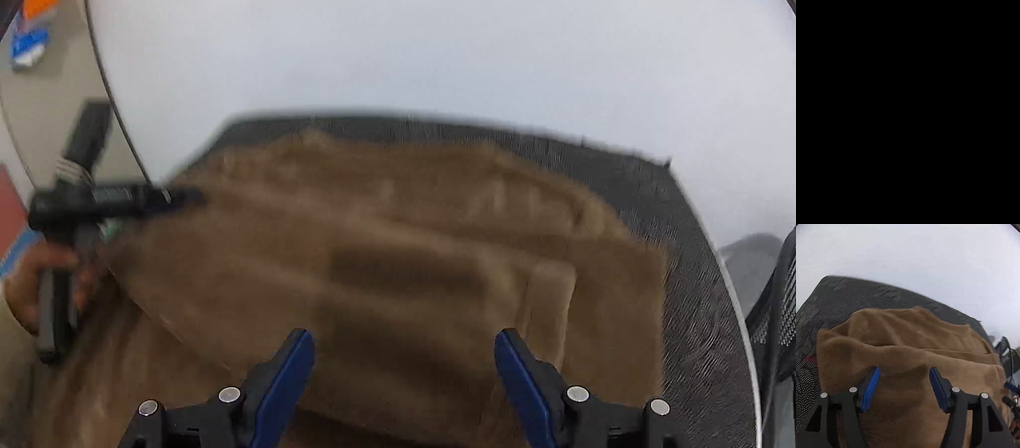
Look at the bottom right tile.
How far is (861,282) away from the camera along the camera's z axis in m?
0.253

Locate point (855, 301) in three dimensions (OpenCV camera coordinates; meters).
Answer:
(-0.112, -0.076, 0.201)

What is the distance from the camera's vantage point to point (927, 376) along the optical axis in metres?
0.122

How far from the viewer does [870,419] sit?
0.078 metres

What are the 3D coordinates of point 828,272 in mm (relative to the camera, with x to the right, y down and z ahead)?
(-261, -220, 233)

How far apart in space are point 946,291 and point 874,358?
0.379 meters

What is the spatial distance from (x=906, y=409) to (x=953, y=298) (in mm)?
434

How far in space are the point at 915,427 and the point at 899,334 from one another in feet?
0.470

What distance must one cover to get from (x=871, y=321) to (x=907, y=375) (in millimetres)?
104

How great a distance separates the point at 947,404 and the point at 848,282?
32.1 cm

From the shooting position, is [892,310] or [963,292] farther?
[963,292]

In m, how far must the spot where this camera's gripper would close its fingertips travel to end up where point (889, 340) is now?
0.052

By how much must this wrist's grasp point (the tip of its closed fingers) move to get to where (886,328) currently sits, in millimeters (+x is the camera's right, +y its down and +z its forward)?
(-30, -54, 41)

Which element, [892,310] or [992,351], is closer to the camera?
[892,310]

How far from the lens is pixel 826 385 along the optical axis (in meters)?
0.079

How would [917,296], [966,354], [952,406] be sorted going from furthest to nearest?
[917,296]
[966,354]
[952,406]

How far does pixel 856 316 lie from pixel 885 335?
57mm

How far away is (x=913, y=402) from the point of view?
4.02 inches

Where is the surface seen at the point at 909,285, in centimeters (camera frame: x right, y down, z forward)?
(0.5, -17.4, 33.5)

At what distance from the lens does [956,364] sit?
0.477 ft

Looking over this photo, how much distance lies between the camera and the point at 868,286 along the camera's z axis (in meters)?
0.255

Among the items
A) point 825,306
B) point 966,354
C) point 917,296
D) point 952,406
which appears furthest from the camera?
point 917,296

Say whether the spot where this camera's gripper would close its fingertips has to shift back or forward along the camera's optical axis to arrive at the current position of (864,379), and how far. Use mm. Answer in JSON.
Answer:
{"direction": "back", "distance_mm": 47}

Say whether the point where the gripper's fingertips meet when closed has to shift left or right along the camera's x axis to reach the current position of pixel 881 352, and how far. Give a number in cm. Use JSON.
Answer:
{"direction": "left", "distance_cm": 2.6}

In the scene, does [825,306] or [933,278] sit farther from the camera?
[933,278]

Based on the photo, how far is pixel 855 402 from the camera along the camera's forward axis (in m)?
0.057

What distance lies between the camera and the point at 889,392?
0.103m
